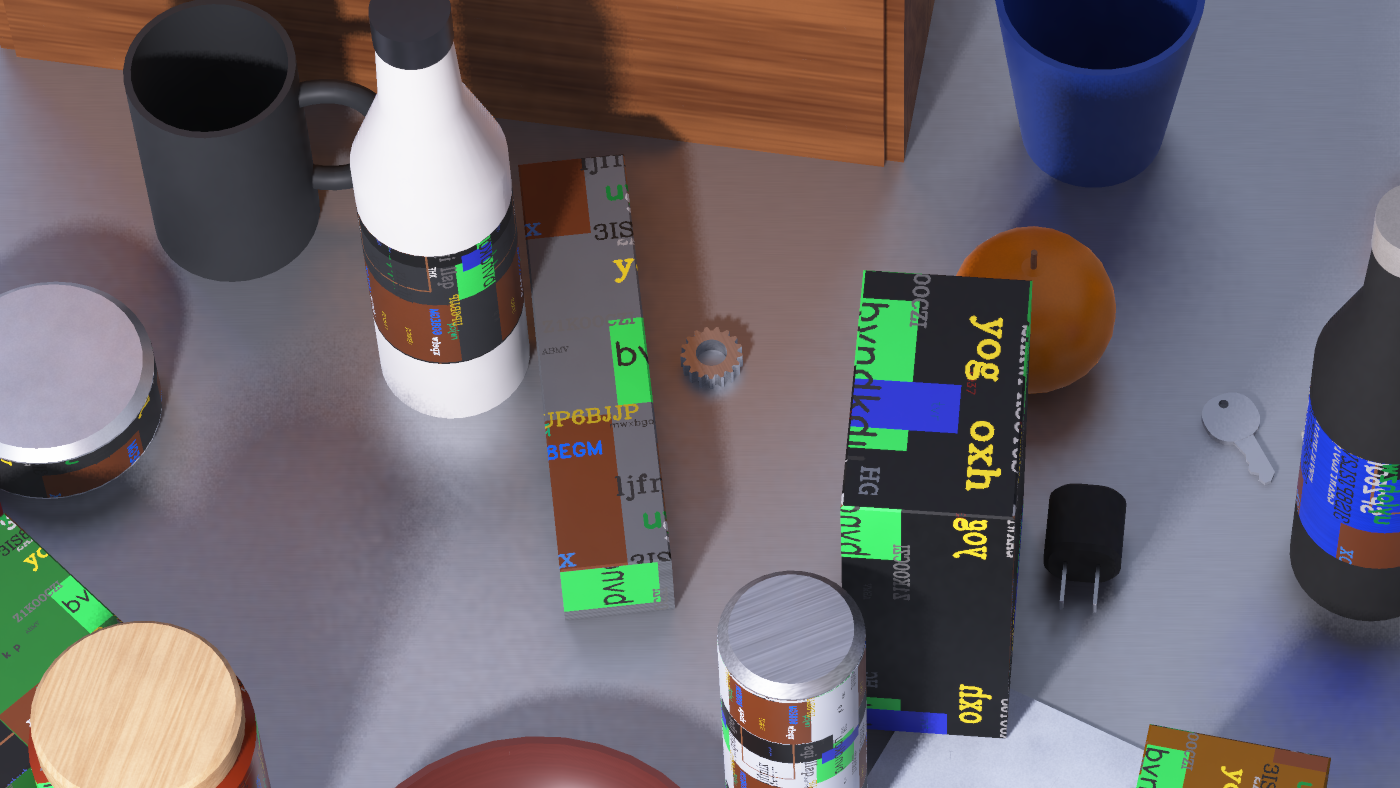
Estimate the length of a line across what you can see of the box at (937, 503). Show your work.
Actual span ≈ 6.4 cm
Edges: (841, 498), (1022, 509)
Span in the image = √((1022 - 841)² + (509 - 498)²) = 181 px
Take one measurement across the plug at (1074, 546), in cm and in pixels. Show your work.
Actual span ≈ 2.9 cm
Edges: (1045, 544), (1121, 551)
Span in the image = √((1121 - 1045)² + (551 - 544)²) = 76 px
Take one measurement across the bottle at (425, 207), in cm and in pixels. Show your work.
Actual span ≈ 5.9 cm
Edges: (358, 215), (513, 197)
Span in the image = √((513 - 358)² + (215 - 197)²) = 156 px
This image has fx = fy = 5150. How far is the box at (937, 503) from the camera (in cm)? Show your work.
Depth = focal length · actual span / span in the image = 5150 · 6.4 / 181 = 182.1 cm
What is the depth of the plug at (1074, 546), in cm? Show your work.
Depth = focal length · actual span / span in the image = 5150 · 2.9 / 76 = 196.5 cm
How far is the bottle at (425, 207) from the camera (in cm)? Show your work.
Depth = focal length · actual span / span in the image = 5150 · 5.9 / 156 = 194.8 cm
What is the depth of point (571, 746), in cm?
192.7
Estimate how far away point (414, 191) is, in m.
1.921
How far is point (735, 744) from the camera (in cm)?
187.2
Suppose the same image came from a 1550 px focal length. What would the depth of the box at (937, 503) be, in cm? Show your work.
Depth = focal length · actual span / span in the image = 1550 · 6.4 / 181 = 54.8 cm
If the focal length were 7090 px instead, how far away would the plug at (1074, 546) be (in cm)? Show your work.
Depth = focal length · actual span / span in the image = 7090 · 2.9 / 76 = 270.5 cm
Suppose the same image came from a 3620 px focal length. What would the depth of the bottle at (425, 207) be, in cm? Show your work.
Depth = focal length · actual span / span in the image = 3620 · 5.9 / 156 = 136.9 cm
